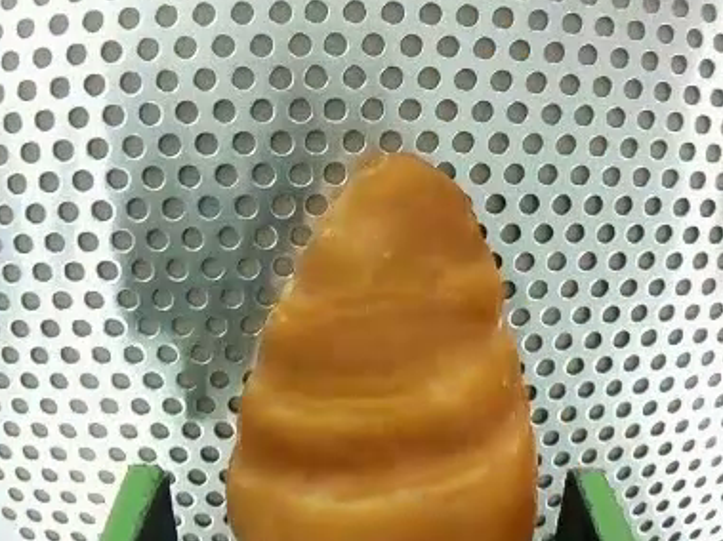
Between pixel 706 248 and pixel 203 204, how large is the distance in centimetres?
12.6

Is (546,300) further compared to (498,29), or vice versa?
(546,300)

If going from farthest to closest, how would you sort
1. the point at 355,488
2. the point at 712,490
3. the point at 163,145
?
1. the point at 712,490
2. the point at 163,145
3. the point at 355,488

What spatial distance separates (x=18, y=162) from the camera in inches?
5.61

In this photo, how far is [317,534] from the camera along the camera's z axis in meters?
0.127

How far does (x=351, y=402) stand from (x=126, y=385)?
0.065 metres

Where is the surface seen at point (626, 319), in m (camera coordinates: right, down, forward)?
(0.068, 0.012, 0.167)

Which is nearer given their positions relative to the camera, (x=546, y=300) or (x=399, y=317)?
(x=399, y=317)

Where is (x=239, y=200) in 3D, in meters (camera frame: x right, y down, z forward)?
(-0.027, -0.016, 0.152)

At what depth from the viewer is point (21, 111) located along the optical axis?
0.457 feet

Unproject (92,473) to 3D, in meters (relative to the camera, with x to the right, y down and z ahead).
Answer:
(-0.071, 0.053, 0.167)

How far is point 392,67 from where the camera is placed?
14.6cm

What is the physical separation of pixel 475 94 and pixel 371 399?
0.231 feet

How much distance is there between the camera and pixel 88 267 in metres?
0.151

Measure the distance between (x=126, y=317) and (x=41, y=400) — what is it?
0.113ft

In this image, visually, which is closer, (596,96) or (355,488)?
(355,488)

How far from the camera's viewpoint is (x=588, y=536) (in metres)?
0.111

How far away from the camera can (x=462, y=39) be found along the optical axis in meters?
0.144

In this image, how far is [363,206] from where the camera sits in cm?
13.1

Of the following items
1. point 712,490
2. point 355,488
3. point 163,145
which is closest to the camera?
point 355,488

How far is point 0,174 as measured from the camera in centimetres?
14.3

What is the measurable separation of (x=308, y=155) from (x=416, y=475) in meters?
0.071
